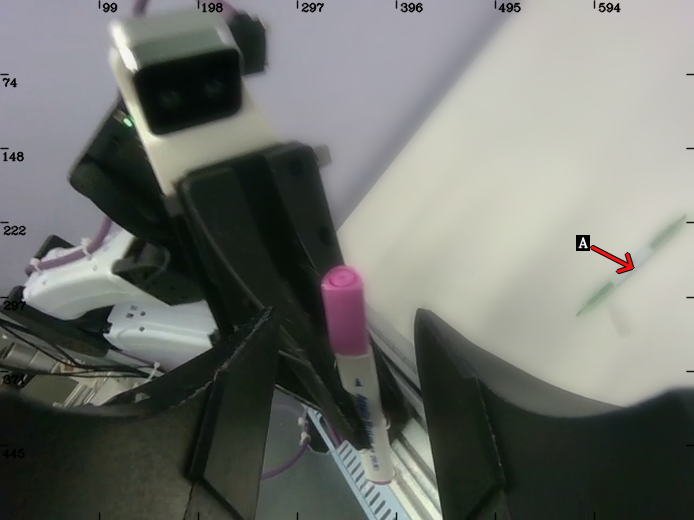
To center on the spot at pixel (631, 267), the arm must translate right.
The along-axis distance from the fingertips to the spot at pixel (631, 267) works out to 183 mm.
